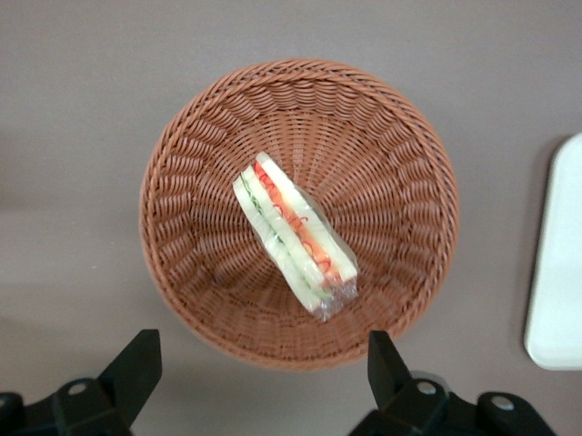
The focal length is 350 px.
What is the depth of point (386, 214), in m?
0.364
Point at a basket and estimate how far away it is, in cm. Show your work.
Location: (346, 136)
Opposite edges: (157, 143), (440, 284)
Size in the image = sqrt((440 - 157)^2 + (284 - 143)^2) = 316 px
True size ≈ 28.9 cm
Depth = focal length * true size / size in the image = 350 * 28.9 / 316 = 32.0 cm
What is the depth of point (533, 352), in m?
0.404
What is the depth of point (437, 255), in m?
0.328
